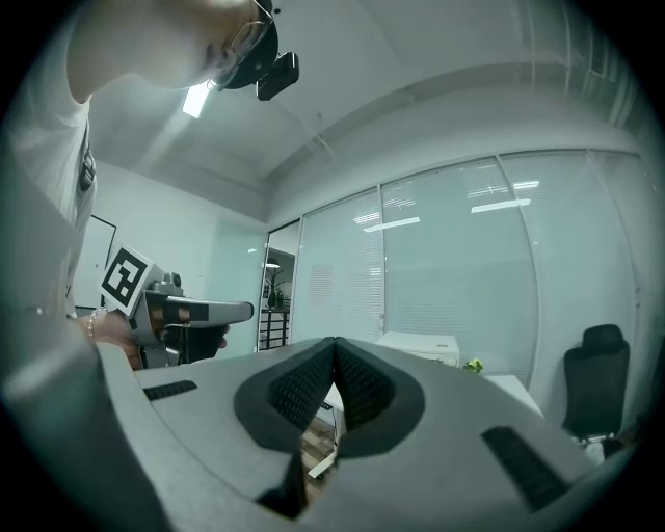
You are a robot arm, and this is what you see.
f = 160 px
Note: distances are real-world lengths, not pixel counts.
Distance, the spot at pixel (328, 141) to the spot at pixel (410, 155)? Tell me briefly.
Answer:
About 141 centimeters, straight-line.
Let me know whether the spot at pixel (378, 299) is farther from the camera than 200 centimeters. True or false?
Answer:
False.
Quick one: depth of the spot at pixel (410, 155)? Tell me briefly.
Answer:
About 121 centimeters.
